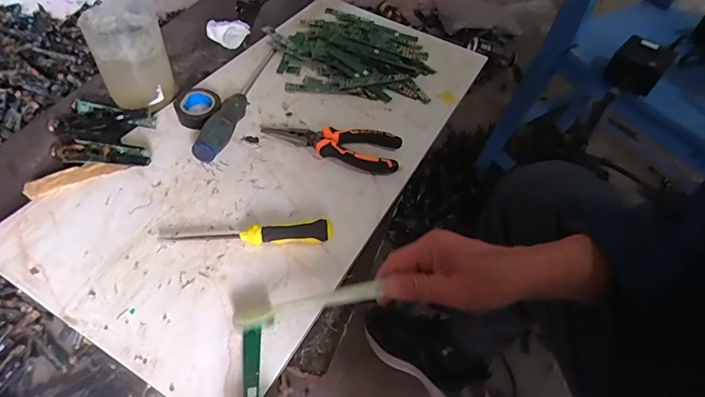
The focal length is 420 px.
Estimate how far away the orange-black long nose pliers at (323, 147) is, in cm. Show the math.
Edges: (261, 129), (398, 149)
True size across the line of sight ≈ 16.3 cm
Apparent size = √((398 − 261)² + (149 − 129)²) = 138 px
Distance = focal length × true size ÷ apparent size = 420 × 16.3 ÷ 138 = 49.6 cm
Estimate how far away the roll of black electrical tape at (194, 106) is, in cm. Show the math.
Edges: (211, 90), (181, 124)
True size across the line of sight ≈ 5.4 cm
Apparent size = √((211 − 181)² + (124 − 90)²) = 45 px
Distance = focal length × true size ÷ apparent size = 420 × 5.4 ÷ 45 = 50.4 cm
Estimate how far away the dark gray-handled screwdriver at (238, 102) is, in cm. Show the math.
Edges: (275, 51), (196, 158)
True size across the line of sight ≈ 16.3 cm
Apparent size = √((275 − 196)² + (158 − 51)²) = 133 px
Distance = focal length × true size ÷ apparent size = 420 × 16.3 ÷ 133 = 51.5 cm
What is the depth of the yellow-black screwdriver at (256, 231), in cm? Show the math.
Edges: (158, 239), (333, 230)
True size across the line of sight ≈ 16.6 cm
Apparent size = √((333 − 158)² + (239 − 230)²) = 175 px
Distance = focal length × true size ÷ apparent size = 420 × 16.6 ÷ 175 = 39.8 cm
